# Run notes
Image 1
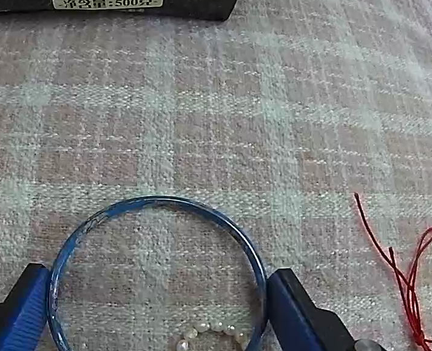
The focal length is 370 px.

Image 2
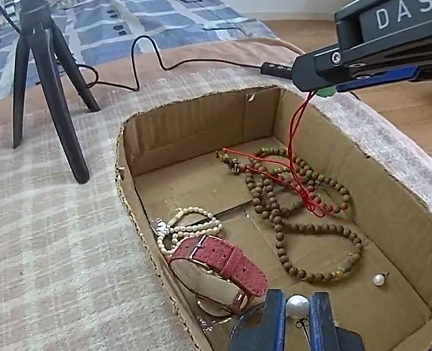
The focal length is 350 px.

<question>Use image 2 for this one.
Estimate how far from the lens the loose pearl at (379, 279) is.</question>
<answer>About 225 millimetres.</answer>
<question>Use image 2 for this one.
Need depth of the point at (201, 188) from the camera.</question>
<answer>About 306 millimetres.</answer>
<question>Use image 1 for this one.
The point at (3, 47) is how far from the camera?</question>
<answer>About 136 millimetres.</answer>
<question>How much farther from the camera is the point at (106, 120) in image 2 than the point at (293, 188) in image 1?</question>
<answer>270 millimetres.</answer>
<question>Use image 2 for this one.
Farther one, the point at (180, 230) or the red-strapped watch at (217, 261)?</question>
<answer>The point at (180, 230).</answer>
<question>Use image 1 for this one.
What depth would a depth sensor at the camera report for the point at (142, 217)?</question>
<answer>About 123 millimetres.</answer>
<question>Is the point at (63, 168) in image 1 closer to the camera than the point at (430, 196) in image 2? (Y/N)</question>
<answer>Y.</answer>
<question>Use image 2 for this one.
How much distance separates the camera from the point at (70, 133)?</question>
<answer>About 327 millimetres.</answer>
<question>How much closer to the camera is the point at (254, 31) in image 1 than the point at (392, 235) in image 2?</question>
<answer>74 millimetres.</answer>
